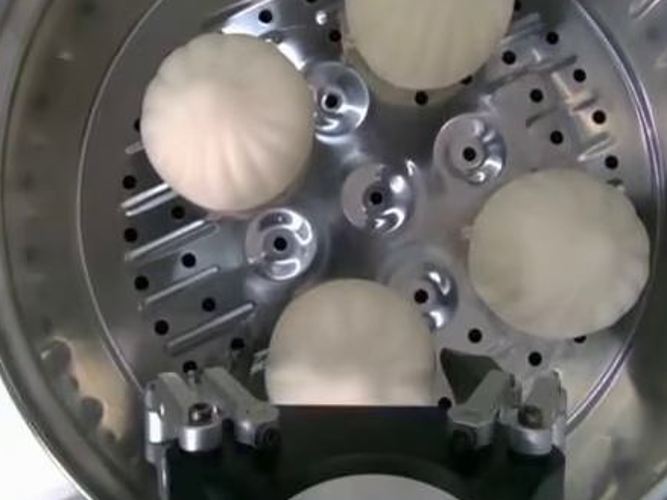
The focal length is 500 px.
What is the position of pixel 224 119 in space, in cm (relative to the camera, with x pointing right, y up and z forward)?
(-4.3, 5.1, 19.3)

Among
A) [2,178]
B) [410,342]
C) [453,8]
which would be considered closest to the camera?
[2,178]

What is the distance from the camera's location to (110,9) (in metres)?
0.207

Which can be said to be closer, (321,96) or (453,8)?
(453,8)

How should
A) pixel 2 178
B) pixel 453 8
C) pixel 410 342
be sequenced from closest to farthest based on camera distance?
pixel 2 178 < pixel 453 8 < pixel 410 342

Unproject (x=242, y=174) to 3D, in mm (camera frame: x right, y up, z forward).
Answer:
(-38, 31, 203)

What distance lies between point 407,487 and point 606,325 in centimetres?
13.7

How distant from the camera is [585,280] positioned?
202 mm

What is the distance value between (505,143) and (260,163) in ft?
0.398

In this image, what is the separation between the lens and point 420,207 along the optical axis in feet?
0.792

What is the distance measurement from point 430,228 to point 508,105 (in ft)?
0.235

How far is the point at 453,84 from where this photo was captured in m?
0.242

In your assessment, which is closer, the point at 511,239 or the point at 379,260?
the point at 511,239

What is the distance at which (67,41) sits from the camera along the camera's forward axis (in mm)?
192

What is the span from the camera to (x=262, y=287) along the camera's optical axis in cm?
23.8

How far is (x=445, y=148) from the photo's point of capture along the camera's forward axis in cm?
24.2

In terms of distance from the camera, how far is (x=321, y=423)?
14.9cm

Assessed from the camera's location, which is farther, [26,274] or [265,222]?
[265,222]

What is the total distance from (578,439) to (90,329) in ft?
0.740

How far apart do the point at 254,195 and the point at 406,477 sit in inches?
5.05

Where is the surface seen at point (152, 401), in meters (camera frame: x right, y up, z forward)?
(-0.060, -0.050, 0.164)

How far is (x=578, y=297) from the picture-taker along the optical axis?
205 mm

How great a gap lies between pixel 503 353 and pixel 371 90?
0.142 metres
